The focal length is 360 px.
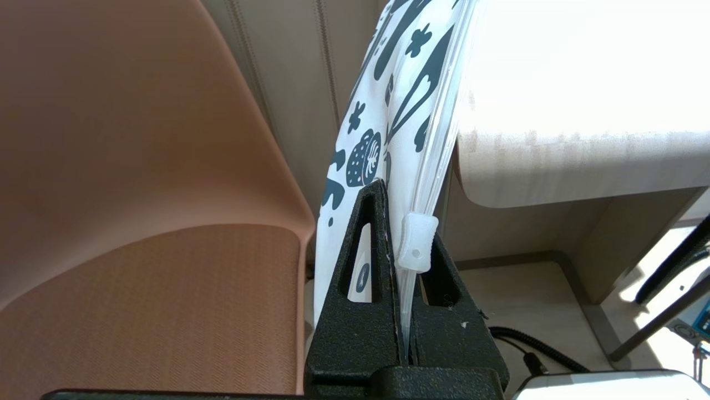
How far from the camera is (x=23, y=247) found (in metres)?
0.615

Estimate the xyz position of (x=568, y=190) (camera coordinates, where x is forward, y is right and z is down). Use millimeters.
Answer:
(273, 163, -12)

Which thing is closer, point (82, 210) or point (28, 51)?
point (28, 51)

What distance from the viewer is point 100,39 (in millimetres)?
461

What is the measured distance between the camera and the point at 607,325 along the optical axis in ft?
3.839

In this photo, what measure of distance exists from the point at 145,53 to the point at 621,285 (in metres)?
1.475

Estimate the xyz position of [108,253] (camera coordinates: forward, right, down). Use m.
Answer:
(0.640, -0.440, 0.085)

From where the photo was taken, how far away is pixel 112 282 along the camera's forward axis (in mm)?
575

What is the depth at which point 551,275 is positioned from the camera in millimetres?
1283

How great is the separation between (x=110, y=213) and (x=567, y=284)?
1.366 meters

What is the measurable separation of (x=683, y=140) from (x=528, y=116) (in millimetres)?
113

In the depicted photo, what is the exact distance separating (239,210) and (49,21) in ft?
1.247

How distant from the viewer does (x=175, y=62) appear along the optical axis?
503 millimetres

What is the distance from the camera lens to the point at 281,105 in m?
0.700

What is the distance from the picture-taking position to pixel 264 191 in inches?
25.74

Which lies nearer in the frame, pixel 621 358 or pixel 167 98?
pixel 167 98

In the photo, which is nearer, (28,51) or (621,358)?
(28,51)

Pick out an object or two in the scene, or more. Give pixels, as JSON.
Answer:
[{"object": "small white slider", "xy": [417, 244]}]
